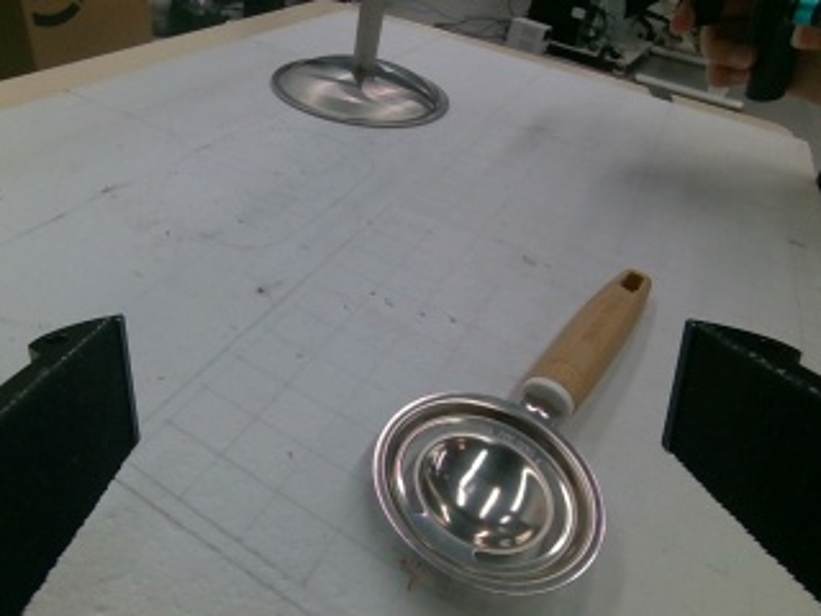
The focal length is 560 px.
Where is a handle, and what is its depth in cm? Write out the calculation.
Pixel: (573, 365)
Edge pixels: (570, 324), (612, 358)
Size in the image = sqrt((612 - 570)^2 + (358 - 324)^2) = 54 px
True size ≈ 2.1 cm
Depth = focal length * true size / size in the image = 560 * 2.1 / 54 = 21.8 cm
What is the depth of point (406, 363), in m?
0.232
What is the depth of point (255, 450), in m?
0.191
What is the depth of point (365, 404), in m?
0.212
